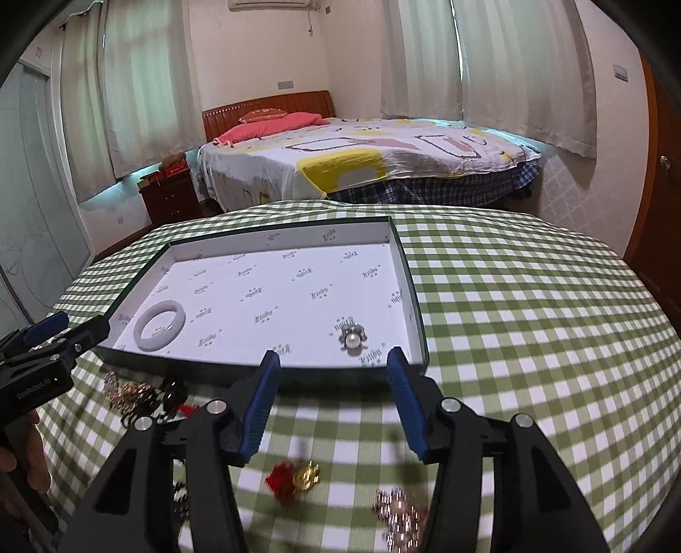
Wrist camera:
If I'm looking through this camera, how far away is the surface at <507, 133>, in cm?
105.8 cm
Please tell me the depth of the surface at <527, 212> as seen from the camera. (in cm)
122.4 cm
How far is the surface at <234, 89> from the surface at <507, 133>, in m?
2.316 m
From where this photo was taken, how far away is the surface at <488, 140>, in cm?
96.5 cm
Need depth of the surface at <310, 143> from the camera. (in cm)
73.1 cm
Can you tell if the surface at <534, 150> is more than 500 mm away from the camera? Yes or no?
yes
